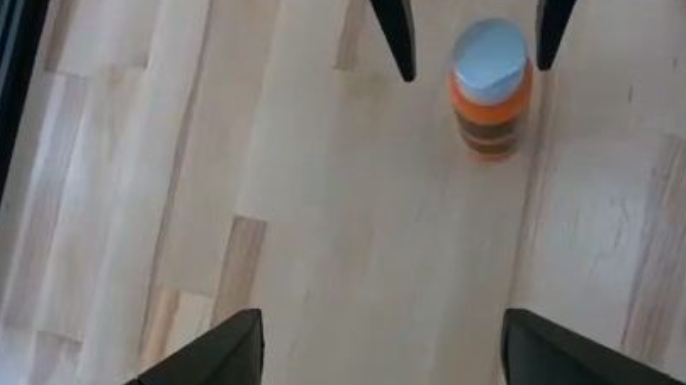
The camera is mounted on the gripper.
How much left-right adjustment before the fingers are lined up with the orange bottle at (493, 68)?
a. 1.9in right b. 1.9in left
a. 1.9in right
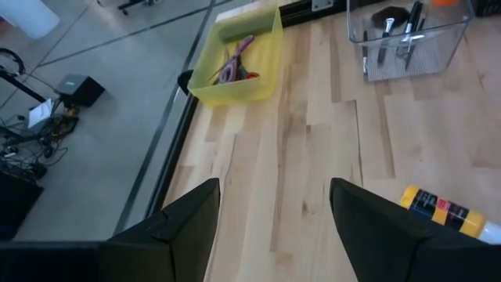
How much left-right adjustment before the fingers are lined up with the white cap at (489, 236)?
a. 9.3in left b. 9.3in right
b. 9.3in right
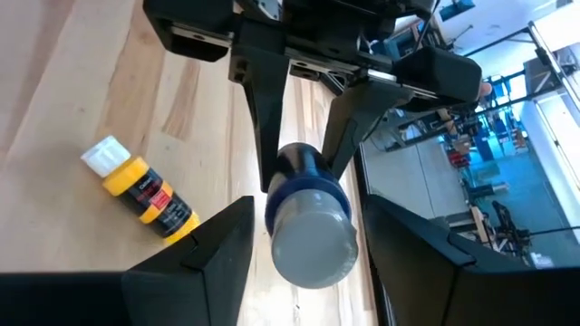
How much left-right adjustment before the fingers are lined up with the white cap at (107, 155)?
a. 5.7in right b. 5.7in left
b. 5.7in left
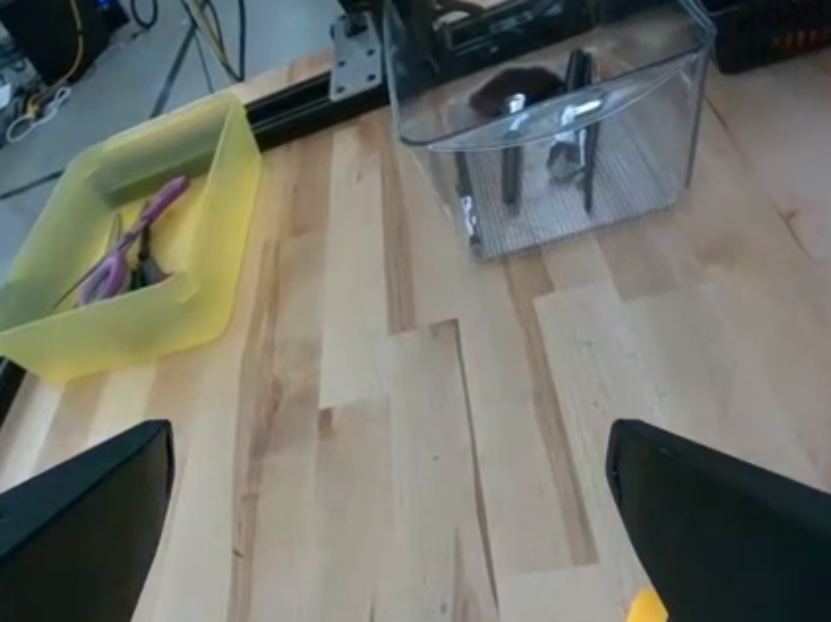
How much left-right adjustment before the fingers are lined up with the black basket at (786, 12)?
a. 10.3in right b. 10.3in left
a. 10.3in right
